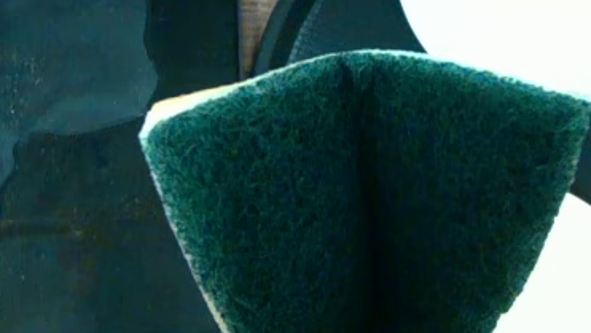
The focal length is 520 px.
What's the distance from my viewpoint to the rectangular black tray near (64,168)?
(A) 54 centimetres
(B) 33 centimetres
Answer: B
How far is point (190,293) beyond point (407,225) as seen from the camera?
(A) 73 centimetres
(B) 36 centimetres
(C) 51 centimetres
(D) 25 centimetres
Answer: D
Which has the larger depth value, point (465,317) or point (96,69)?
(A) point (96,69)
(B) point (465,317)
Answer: A
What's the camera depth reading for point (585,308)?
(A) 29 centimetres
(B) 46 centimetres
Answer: A
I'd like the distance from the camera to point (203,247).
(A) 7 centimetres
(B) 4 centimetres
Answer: A
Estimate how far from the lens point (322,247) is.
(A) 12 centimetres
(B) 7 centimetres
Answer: B
